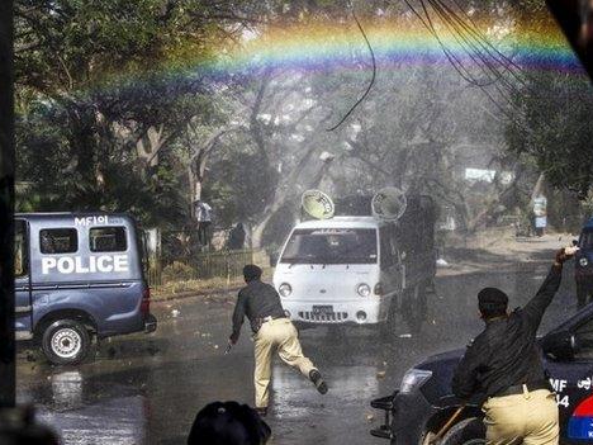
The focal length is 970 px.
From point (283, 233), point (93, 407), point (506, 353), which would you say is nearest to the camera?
point (506, 353)

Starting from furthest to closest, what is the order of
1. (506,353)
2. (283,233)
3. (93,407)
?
(283,233) → (93,407) → (506,353)

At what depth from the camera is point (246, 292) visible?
11.1 metres

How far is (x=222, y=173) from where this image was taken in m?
40.7

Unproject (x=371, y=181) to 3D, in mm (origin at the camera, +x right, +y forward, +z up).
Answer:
(3678, 47299, 1978)

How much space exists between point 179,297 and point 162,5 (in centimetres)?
801

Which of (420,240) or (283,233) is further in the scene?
(283,233)

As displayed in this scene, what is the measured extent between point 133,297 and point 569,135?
9.85 meters

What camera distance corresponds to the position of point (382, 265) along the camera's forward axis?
54.8ft

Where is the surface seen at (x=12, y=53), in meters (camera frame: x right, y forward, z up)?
(-1.04, 3.59, 0.61)

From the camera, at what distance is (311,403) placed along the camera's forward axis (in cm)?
1156

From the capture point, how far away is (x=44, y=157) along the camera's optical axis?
26.5 meters

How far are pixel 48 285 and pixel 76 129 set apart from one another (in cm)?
788

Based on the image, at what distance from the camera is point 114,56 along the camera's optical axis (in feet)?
65.2

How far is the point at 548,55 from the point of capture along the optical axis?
69.4 ft

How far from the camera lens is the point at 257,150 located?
43538mm

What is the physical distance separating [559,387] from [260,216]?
31785 millimetres

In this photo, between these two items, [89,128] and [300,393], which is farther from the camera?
[89,128]

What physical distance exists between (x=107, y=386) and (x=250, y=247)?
877 inches

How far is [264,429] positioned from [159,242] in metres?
23.4

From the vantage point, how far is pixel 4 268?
3479 mm

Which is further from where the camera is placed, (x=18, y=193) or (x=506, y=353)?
(x=18, y=193)

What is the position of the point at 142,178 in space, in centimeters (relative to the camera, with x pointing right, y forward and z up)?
(-442, 2813, 128)
